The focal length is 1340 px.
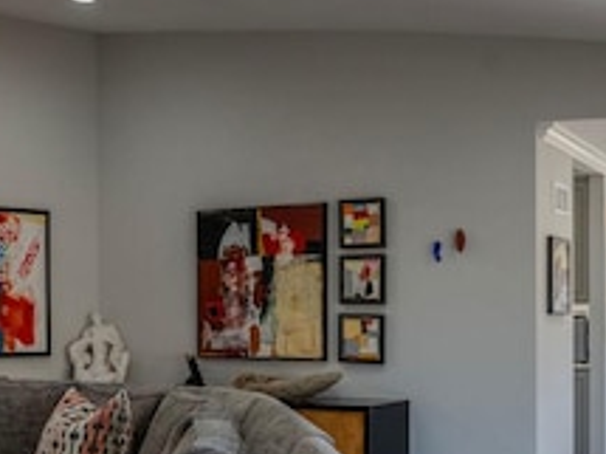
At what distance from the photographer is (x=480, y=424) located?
294 inches

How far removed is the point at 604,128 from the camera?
7.86m

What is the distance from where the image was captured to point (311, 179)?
25.8 ft

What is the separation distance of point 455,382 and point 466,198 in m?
1.01

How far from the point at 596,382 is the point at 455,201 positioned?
9.07 ft

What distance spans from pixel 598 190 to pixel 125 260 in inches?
138

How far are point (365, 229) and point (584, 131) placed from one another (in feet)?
4.54

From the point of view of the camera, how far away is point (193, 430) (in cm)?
373

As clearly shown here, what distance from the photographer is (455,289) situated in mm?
7547

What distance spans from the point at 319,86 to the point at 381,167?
0.61m

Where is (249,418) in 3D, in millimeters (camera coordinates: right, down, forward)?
(-155, 559, 3892)

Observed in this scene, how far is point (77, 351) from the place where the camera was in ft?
26.4

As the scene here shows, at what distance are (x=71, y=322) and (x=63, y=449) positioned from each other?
129 inches

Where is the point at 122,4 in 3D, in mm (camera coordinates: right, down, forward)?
(-980, -1207, 7287)

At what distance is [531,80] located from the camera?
7500 millimetres

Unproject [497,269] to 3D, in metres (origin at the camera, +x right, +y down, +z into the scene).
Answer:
(1.04, 0.24, 7.47)

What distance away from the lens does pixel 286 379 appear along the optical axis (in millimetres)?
7443

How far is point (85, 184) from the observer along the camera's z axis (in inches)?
326
